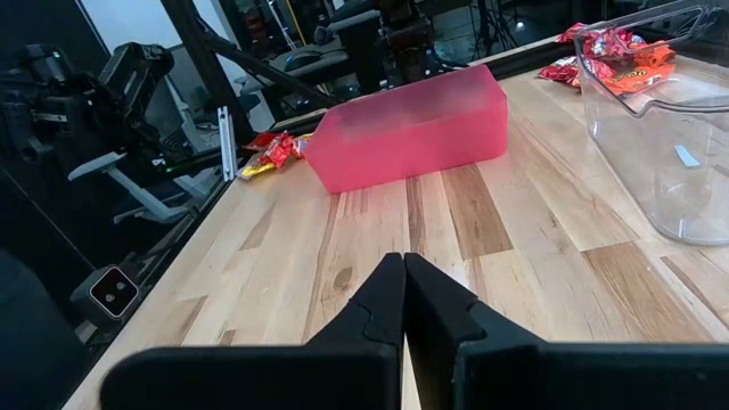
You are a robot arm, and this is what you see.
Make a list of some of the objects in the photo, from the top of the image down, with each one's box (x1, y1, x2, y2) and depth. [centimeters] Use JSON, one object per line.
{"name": "clear plastic bin", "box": [575, 0, 729, 245], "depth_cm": 23.1}
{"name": "red candy bag", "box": [626, 34, 646, 50], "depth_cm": 56.4}
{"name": "orange candy bag", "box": [631, 41, 675, 67], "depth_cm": 48.4}
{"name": "red candy bag", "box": [538, 56, 579, 82], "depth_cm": 59.4}
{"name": "orange candy bag", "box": [604, 64, 674, 95], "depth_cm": 45.5}
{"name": "pink plastic box", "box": [305, 65, 508, 192], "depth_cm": 41.9}
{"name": "red candy bag", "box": [245, 132, 279, 151], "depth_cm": 70.5}
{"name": "red candy bag", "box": [263, 134, 293, 169], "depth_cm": 64.8}
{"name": "yellow snack wrapper", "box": [238, 153, 276, 180], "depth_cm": 65.6}

